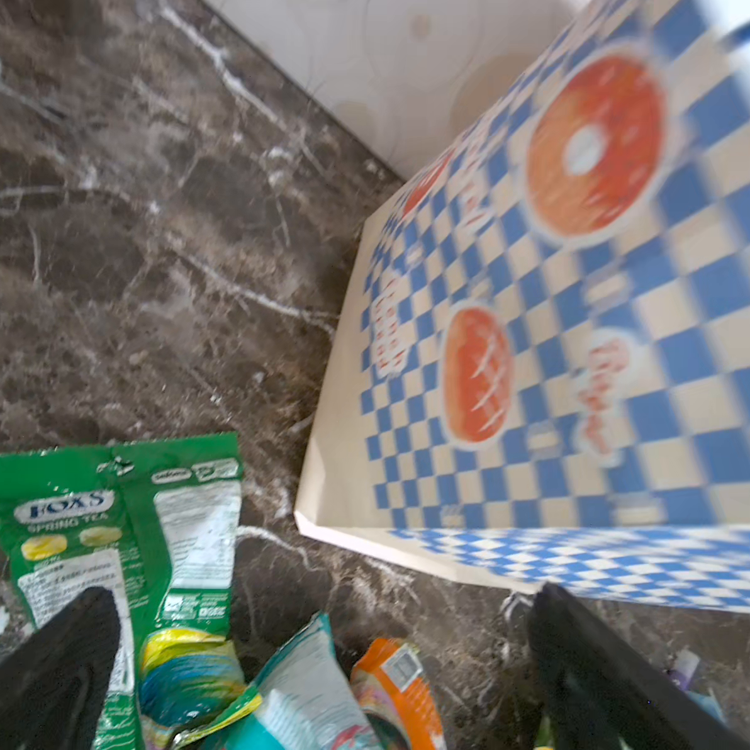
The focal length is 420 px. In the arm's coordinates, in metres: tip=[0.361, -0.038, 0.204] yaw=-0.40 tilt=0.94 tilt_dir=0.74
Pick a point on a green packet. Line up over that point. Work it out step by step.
Green packet: pixel (119, 518)
Spot straight below the gripper: (179, 571)
Offset right in the image ≈ -0.032 m
Offset up in the image ≈ 0.024 m
Image right, in the arm's axes = (cos(yaw), sin(yaw)) = (cos(-0.40), sin(-0.40)) = (0.921, -0.389)
Image up, in the arm's axes = (-sin(yaw), cos(yaw)) = (0.389, 0.921)
Move = offset right × image right + offset up × image up = -0.032 × (0.921, -0.389) + 0.024 × (0.389, 0.921) = (-0.020, 0.035) m
Target = tip + move = (0.361, -0.038) + (-0.020, 0.035) = (0.341, -0.003) m
Distance to move = √((-0.020)² + 0.035²) = 0.040 m
Lined up before the move (within 0.02 m)? 0.040 ≥ 0.02, so no
